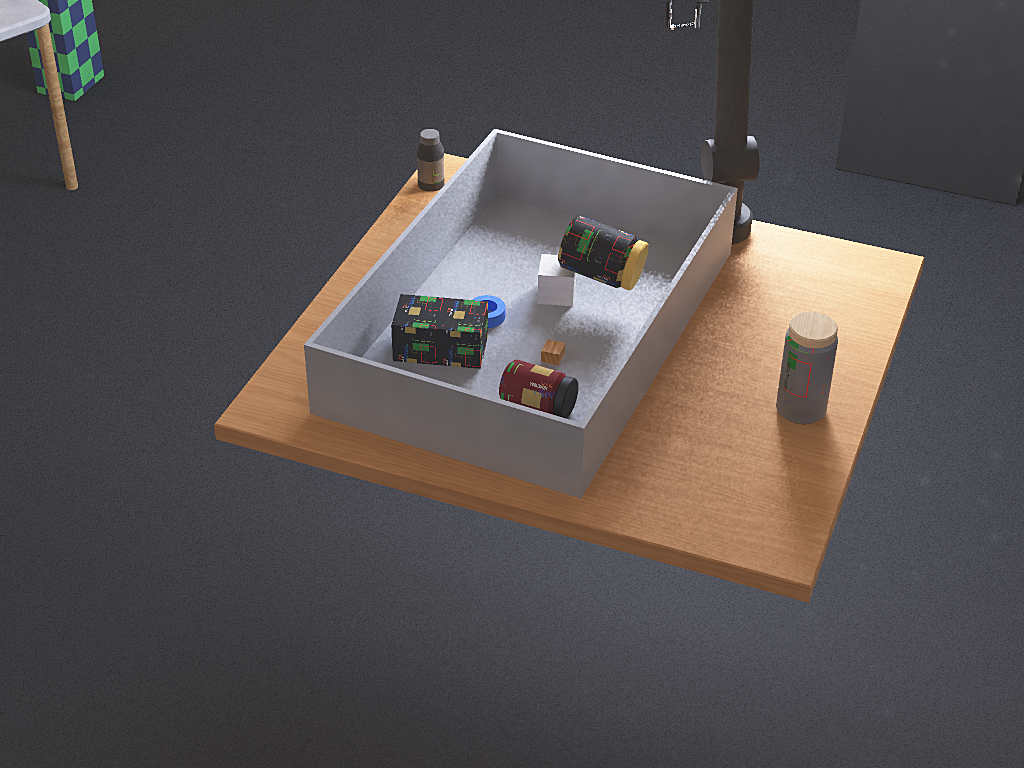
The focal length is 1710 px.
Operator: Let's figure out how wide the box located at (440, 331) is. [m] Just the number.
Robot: 0.1
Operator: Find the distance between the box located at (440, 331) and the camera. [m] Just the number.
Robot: 2.4
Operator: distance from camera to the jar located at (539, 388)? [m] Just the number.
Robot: 2.3
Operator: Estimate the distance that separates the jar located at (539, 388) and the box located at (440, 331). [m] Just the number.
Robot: 0.2
